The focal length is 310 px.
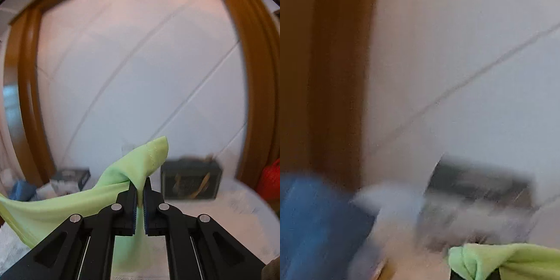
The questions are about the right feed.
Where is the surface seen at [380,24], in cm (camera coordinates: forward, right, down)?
(79.7, -11.6, -31.5)

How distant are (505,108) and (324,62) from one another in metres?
0.495

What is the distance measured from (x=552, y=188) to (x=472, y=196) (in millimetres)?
401

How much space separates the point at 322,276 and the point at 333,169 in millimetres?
586

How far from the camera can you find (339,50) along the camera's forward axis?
79.2 cm

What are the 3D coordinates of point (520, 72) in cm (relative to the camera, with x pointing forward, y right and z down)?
(74.5, 24.6, -17.7)

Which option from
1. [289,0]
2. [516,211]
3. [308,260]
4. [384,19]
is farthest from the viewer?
[384,19]

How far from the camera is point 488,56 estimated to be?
75.3 centimetres

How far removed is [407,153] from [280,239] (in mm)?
554

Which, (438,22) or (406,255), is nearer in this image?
(406,255)

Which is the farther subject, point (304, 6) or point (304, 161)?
point (304, 161)

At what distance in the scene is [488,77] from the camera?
2.536 ft

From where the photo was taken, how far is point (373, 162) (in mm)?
959

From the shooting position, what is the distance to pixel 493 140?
829 millimetres

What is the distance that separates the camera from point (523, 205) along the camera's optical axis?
0.528 meters

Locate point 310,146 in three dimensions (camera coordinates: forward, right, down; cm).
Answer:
(85.0, -31.4, 1.2)

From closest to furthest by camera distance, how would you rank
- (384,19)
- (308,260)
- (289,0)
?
1. (308,260)
2. (289,0)
3. (384,19)

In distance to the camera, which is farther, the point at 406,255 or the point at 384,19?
the point at 384,19

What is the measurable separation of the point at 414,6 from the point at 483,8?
0.572ft

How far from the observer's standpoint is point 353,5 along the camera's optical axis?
0.752m

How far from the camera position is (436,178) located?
0.587 meters

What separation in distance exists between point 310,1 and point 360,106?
0.346 meters

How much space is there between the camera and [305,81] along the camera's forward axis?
2.540 ft
